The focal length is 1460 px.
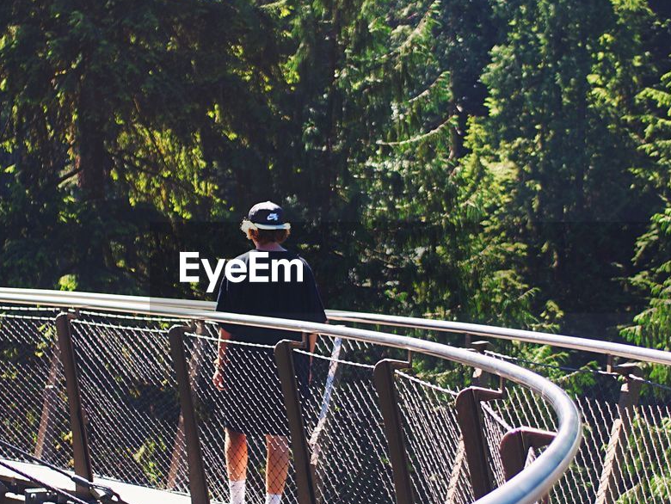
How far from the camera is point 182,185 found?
70.7 feet

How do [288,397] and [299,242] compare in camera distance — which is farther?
[299,242]

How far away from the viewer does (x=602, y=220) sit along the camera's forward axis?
40.1m

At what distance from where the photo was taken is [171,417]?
767cm

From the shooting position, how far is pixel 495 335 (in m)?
6.25

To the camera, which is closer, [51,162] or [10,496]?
[10,496]

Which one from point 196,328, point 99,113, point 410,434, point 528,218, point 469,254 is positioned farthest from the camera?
point 528,218

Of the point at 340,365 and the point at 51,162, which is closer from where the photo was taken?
the point at 340,365

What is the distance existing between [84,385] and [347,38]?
1676 centimetres

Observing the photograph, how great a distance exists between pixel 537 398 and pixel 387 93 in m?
19.3

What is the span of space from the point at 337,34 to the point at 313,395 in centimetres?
1810

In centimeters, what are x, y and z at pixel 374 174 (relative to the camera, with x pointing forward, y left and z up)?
(2396, -64, 128)

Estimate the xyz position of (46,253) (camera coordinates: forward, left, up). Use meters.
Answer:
(20.15, 4.01, -0.02)

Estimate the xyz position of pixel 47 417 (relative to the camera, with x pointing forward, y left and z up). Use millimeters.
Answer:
(8281, 1642, -945)

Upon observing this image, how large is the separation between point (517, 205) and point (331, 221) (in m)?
21.4

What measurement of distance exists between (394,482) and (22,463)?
13.2 ft

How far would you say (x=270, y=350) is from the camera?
6.37 metres

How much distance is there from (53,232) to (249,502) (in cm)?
1380

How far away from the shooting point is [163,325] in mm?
14127

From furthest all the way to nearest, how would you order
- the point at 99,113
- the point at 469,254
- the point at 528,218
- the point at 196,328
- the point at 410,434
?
the point at 528,218, the point at 469,254, the point at 99,113, the point at 196,328, the point at 410,434

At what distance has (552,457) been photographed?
2.53m

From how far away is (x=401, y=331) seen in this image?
1824cm

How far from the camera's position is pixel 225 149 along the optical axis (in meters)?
21.7
